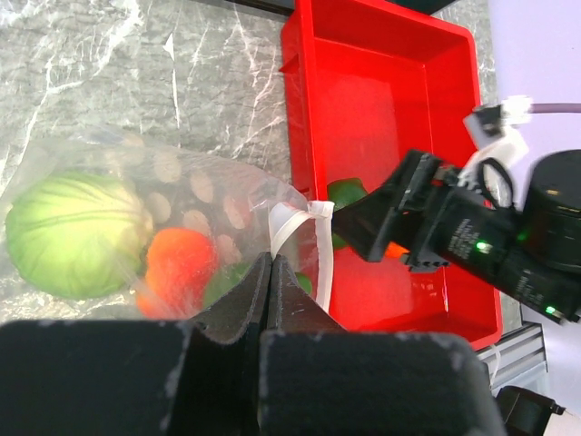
[request] Pixel (479, 231) is how far from the camera (m)? Round it. Answer in JSON.
[reply] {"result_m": 0.27}
[request] How much farther away does pixel (565, 252) sit than pixel (280, 256) (m)? Round it. Answer in JSON.
[reply] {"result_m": 0.07}
[request] I'd like the distance from the camera to pixel (418, 342). I need it in m. Round it. Answer in JSON.
[reply] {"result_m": 0.03}
[request] Is the gap between the camera and pixel (187, 101) smaller than 0.8 metres? Answer in JSON.
[reply] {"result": true}
[request] Which of pixel (472, 269) or pixel (556, 388) is the shorter distance from the camera? Answer in JSON.
[reply] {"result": "pixel (472, 269)"}
[request] What distance is there between pixel (479, 231) and pixel (418, 342) (m)? Round it. Answer in JSON.
[reply] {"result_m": 0.27}
